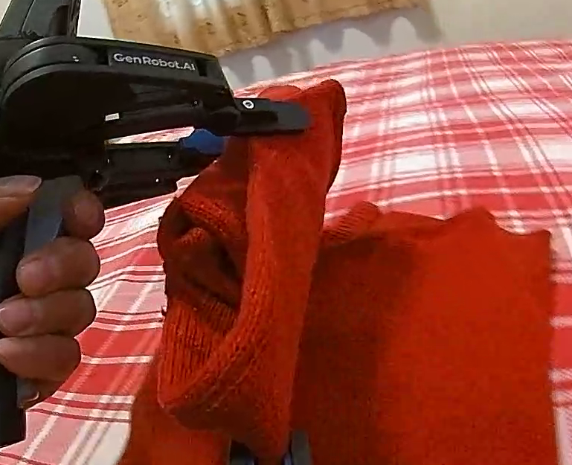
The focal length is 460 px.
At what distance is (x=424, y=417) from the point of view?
0.188 m

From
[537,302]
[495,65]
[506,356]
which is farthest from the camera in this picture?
[495,65]

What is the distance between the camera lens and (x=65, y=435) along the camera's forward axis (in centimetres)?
25.9

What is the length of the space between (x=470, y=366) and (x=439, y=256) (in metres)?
0.096

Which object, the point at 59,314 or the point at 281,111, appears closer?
the point at 59,314

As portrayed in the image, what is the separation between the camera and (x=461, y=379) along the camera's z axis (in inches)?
7.95

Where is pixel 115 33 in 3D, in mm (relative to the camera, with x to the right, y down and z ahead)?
(-863, -1093, 2149)

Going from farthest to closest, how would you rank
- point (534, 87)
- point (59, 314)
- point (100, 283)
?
1. point (534, 87)
2. point (100, 283)
3. point (59, 314)

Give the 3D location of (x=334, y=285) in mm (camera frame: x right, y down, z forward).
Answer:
(31, 33, 287)

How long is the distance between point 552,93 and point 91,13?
2352 millimetres

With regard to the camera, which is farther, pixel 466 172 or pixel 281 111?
pixel 466 172

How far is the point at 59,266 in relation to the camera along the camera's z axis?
14.2 cm

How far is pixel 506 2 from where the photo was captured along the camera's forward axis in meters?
1.687

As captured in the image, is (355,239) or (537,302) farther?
(355,239)

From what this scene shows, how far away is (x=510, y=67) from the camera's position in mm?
791

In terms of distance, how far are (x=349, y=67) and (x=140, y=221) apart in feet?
2.753

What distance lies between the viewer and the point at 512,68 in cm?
77.9

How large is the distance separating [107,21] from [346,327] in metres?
2.474

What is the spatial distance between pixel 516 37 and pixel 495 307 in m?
2.012

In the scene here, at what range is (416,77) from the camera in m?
0.862

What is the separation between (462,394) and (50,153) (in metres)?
0.202

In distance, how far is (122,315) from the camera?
1.228 feet

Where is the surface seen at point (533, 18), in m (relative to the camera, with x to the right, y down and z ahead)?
(1.095, -1.019, 1.677)
